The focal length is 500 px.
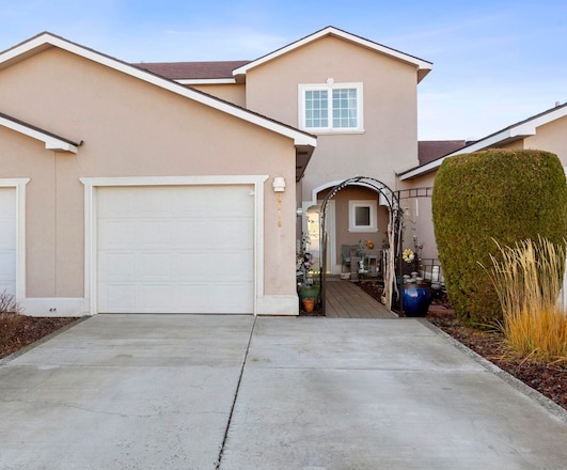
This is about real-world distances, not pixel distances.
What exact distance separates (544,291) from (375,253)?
8806mm

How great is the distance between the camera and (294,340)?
7029mm

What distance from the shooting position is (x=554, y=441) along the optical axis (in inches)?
151

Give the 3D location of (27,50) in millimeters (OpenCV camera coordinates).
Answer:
(-4555, -3276, 8663)

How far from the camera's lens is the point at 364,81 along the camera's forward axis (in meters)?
14.2

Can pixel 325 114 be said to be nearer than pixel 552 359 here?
No

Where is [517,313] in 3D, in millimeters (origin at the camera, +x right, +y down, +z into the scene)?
(2958, 992, 6445)

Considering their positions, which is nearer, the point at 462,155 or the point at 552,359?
the point at 552,359

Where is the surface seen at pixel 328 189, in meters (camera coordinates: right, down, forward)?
(1.30, -1.32, 14.53)

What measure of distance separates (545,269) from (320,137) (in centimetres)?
858

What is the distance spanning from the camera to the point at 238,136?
8.66 m

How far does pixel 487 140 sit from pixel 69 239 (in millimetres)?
7713

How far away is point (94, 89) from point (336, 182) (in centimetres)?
733

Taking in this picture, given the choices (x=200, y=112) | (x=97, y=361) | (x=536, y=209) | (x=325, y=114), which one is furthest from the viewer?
(x=325, y=114)

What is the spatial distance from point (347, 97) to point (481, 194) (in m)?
7.72

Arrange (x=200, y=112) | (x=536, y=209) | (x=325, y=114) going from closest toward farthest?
(x=536, y=209) → (x=200, y=112) → (x=325, y=114)

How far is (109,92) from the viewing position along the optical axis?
8.77 m

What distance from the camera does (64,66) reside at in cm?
887

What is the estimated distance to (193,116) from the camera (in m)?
8.64

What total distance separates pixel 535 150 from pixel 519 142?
1.01 metres

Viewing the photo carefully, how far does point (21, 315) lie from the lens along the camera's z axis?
26.3 feet

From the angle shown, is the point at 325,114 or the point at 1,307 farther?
the point at 325,114

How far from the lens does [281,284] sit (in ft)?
28.6
